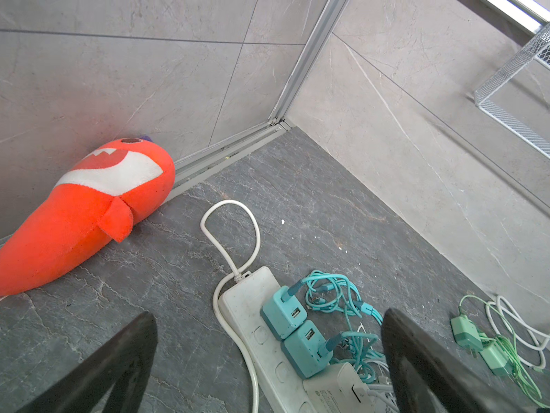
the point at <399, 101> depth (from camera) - 56.2 cm
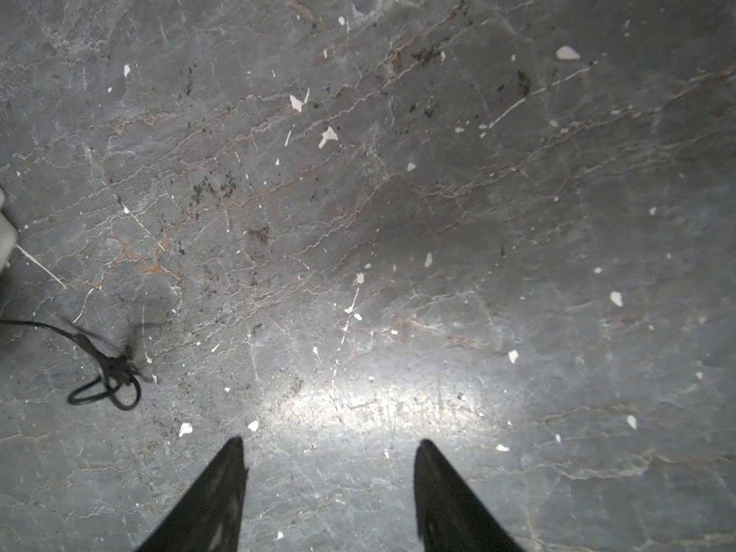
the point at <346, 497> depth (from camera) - 18.7 cm
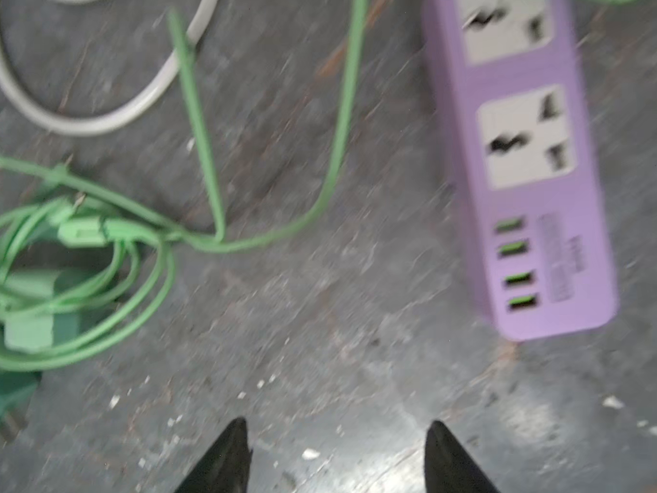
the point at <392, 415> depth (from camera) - 17.6 cm
